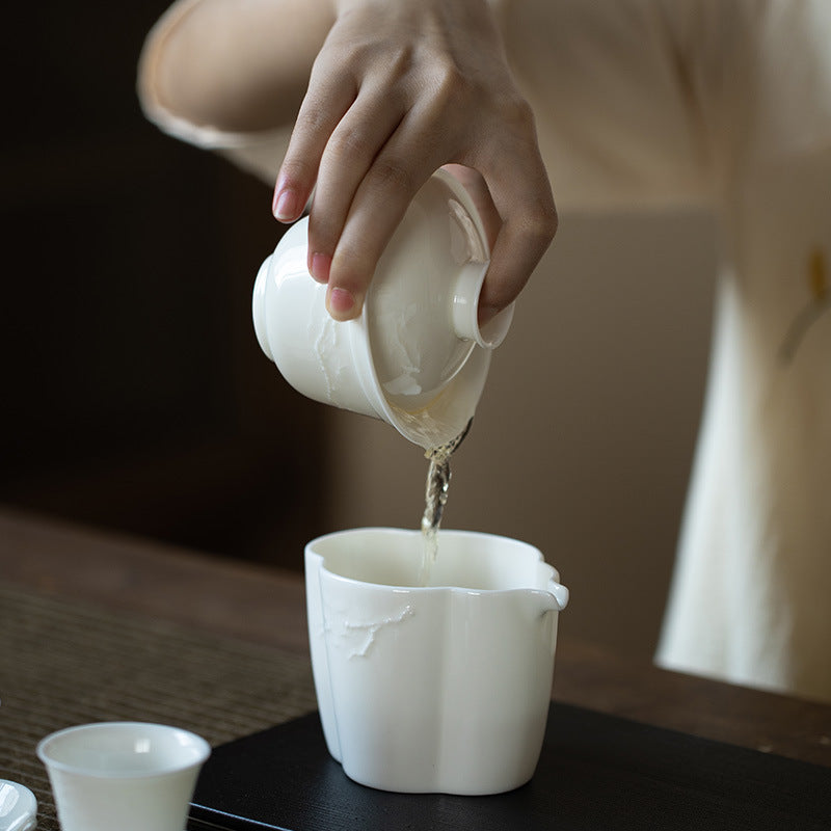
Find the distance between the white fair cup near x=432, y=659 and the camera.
It's about 628 mm away.
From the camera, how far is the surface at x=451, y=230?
I'd estimate 633 mm.
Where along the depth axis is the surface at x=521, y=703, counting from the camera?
The camera is 633 mm from the surface at x=521, y=703.
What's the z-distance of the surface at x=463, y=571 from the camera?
Looks like 699 mm.
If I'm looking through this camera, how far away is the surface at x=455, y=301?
It's about 624 mm away.
